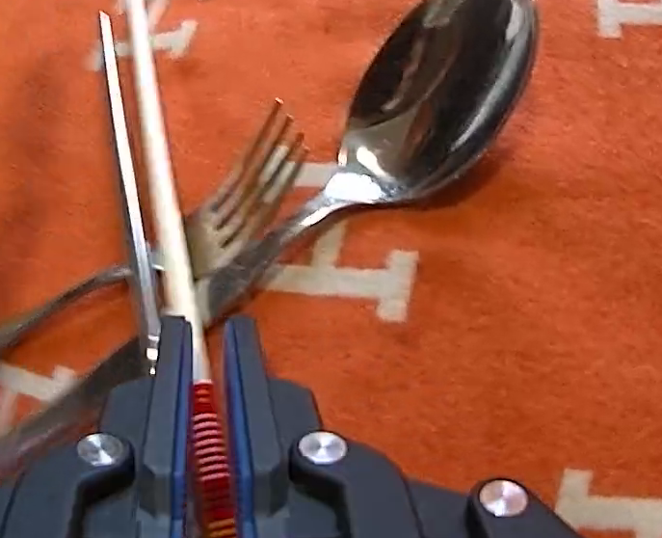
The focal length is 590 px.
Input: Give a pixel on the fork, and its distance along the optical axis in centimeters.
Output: (x=230, y=210), 15.4 cm
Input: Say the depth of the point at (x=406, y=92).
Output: 13.3 cm
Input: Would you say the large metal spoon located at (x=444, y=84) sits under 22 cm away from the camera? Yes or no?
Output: yes
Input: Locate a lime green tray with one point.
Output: I can't spot any lime green tray.
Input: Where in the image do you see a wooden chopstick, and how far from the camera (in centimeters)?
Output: (x=160, y=159), 16.1 cm
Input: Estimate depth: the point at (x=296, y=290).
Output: 14.2 cm
